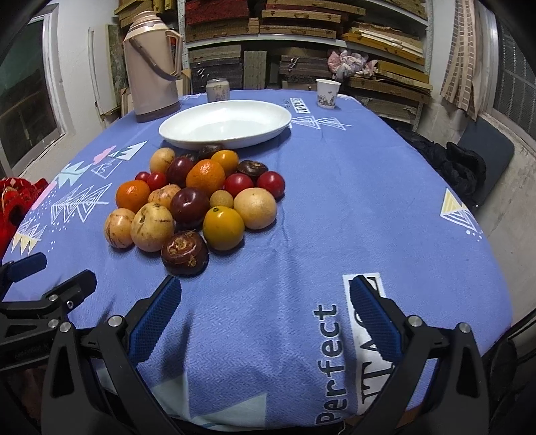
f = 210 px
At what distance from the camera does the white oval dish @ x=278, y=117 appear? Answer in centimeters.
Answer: 38.9 cm
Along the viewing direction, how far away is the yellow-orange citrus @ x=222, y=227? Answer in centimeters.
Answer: 16.6 cm
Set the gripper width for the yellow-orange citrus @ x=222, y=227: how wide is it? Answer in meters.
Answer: 0.036 m
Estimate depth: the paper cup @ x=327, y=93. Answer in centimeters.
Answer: 48.4 cm
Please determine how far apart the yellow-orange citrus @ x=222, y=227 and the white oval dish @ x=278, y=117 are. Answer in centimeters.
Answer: 31.9 cm
